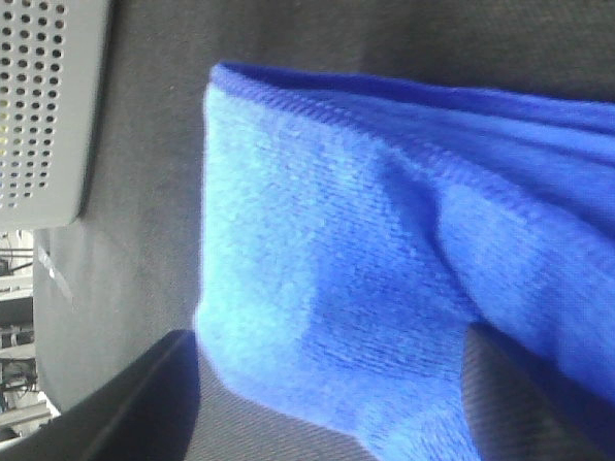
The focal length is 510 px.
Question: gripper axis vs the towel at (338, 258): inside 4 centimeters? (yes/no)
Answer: yes

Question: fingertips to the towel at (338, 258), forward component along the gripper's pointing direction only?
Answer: About 0.019 meters along the axis.

